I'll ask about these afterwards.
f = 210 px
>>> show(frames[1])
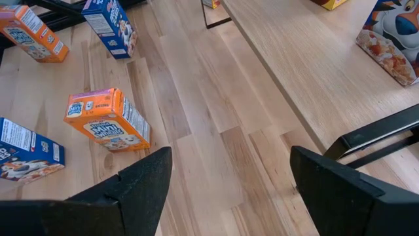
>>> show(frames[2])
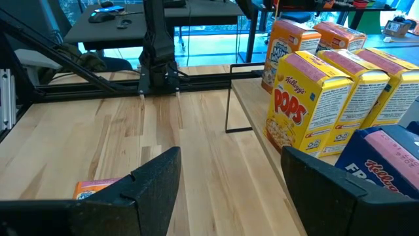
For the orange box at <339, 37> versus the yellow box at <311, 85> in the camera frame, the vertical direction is up.
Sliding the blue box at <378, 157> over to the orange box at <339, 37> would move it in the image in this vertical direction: up.
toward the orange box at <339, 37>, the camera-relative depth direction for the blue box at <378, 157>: farther
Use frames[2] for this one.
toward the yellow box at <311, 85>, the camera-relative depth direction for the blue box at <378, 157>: farther
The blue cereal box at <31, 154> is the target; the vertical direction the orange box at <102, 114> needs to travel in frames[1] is down.
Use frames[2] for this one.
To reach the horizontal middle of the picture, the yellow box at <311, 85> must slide left.
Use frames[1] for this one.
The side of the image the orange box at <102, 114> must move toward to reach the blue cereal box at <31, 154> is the left.
